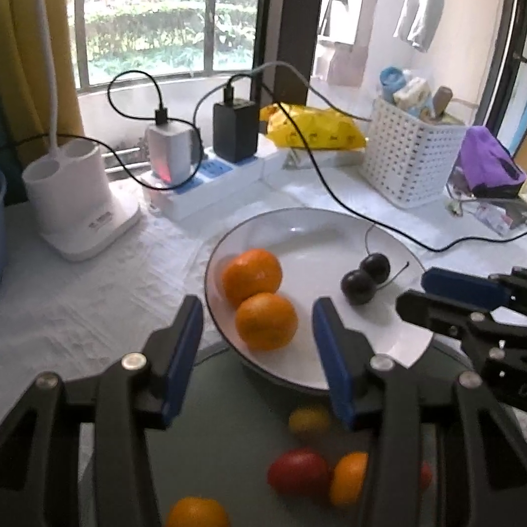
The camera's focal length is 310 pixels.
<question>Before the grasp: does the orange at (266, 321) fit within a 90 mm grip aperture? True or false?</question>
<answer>true</answer>
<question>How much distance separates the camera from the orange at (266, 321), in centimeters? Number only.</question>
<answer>17.2</answer>
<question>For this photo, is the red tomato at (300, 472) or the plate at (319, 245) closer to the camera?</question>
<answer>red tomato</answer>
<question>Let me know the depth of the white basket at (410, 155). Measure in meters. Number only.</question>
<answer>0.300</answer>
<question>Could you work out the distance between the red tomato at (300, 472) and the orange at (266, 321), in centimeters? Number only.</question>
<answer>9.0</answer>
